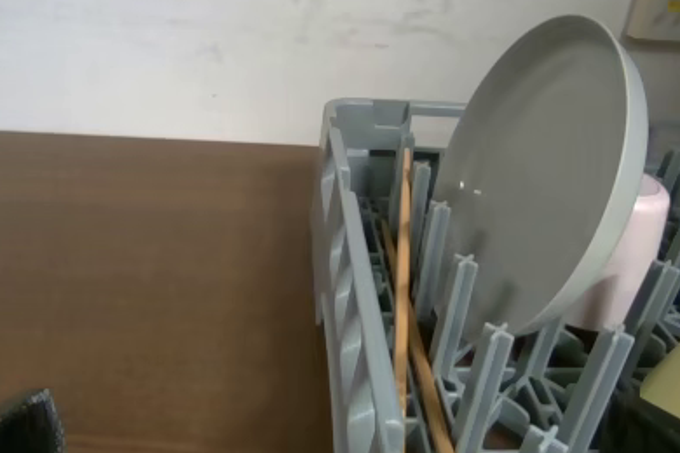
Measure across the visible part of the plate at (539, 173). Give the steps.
True size ~ 17.0 cm
Opposite edges: (465, 327), (611, 35)
Apparent size = sqrt((611 - 465)**2 + (327 - 35)**2) = 326 px
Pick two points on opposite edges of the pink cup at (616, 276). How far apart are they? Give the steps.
True size ~ 9.3 cm
Opposite edges: (587, 329), (665, 191)
Apparent size = sqrt((665 - 587)**2 + (329 - 191)**2) = 159 px
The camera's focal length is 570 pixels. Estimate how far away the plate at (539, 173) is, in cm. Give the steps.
Depth = focal length * true size / apparent size = 570 * 17.0 / 326 = 29.7 cm
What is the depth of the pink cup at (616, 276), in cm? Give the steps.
Depth = focal length * true size / apparent size = 570 * 9.3 / 159 = 33.3 cm
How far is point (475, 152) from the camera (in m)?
0.376
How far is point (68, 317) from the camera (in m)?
0.361
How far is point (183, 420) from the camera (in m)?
0.299
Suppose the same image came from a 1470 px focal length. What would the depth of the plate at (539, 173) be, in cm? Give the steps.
Depth = focal length * true size / apparent size = 1470 * 17.0 / 326 = 76.7 cm
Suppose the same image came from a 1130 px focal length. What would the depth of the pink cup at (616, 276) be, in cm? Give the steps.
Depth = focal length * true size / apparent size = 1130 * 9.3 / 159 = 66.1 cm
